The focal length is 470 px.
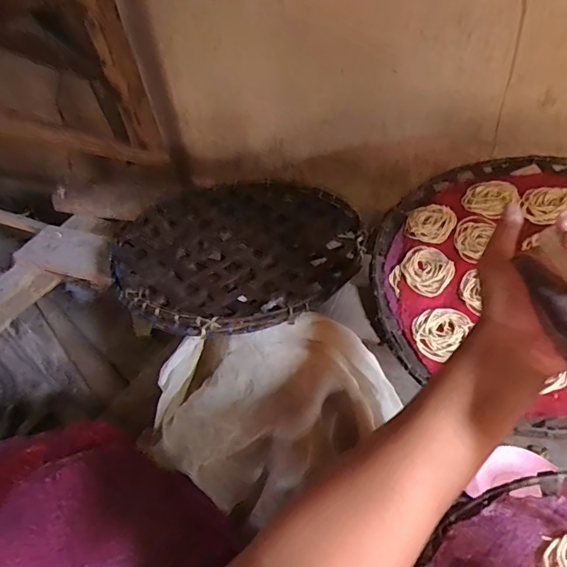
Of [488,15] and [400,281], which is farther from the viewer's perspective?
[488,15]

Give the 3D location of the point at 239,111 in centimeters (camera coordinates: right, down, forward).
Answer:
(-9.9, -38.8, 105.5)

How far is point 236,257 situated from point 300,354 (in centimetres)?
19.5

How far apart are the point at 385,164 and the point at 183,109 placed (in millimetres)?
534

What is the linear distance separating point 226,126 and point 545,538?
98.5 cm

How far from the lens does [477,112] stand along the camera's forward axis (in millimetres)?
823

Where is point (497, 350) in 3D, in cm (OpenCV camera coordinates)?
(14.6, 4.6, 31.9)

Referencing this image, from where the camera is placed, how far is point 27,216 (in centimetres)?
105.0

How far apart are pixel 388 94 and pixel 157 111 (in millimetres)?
548

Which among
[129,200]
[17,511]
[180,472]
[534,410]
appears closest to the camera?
[534,410]

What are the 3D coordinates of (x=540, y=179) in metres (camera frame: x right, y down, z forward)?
(0.369, -0.149, 0.673)

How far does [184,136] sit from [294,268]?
2.458ft

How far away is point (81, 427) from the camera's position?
2.076ft

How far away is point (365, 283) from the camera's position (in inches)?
25.05

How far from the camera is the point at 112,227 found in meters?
0.91

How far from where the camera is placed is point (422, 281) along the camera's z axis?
60.8 centimetres

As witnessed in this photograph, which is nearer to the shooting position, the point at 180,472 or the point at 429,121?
the point at 180,472

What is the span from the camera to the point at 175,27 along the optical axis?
101.1cm

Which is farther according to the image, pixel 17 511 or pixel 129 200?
pixel 129 200

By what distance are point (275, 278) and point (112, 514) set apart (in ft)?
1.12

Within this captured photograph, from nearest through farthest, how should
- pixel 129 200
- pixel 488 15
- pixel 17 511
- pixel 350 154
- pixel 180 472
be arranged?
pixel 17 511 < pixel 180 472 < pixel 488 15 < pixel 129 200 < pixel 350 154

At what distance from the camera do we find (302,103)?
0.97 m

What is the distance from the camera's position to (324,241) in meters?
0.64
